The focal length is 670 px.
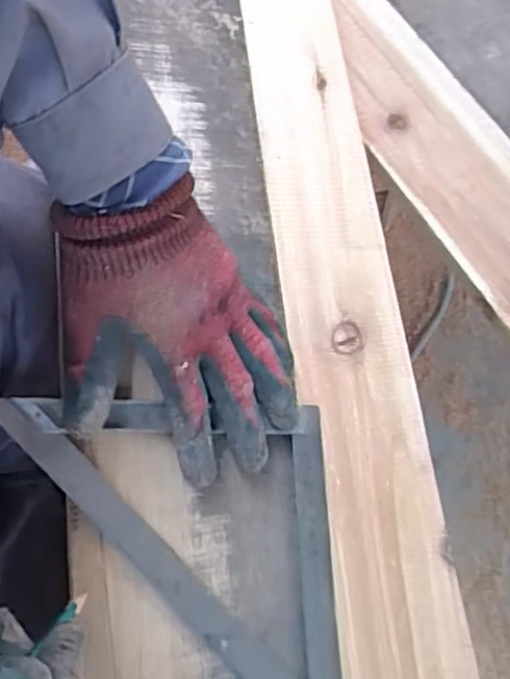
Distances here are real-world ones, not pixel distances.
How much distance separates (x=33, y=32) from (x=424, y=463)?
359 millimetres

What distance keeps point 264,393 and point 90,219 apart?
14.9cm

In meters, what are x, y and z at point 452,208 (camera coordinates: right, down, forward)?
(0.150, -0.104, 0.531)

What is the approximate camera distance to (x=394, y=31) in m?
0.549

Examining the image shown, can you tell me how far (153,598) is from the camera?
380mm

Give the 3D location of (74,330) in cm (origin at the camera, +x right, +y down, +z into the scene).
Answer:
(-10.1, -0.6, 36.2)

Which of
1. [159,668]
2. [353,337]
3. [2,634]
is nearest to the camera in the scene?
[2,634]

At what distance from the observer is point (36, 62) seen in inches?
11.46

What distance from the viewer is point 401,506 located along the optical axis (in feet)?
1.509

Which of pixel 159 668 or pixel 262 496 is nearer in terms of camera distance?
pixel 159 668

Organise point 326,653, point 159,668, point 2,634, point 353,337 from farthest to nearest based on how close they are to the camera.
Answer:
1. point 353,337
2. point 326,653
3. point 159,668
4. point 2,634

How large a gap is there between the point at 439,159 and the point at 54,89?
0.330 metres

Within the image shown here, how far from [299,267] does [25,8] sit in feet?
0.833

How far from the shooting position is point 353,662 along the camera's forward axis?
421 millimetres

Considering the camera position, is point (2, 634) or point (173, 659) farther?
point (173, 659)

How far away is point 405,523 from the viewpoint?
45.9cm

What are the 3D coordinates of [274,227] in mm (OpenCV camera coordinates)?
(12, -81, 471)

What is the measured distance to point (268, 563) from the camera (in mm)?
418

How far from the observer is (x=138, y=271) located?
0.358 metres

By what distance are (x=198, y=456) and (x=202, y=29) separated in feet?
1.019

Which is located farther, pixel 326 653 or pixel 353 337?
pixel 353 337

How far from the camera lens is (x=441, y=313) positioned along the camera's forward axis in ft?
3.673

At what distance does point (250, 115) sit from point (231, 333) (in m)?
0.183
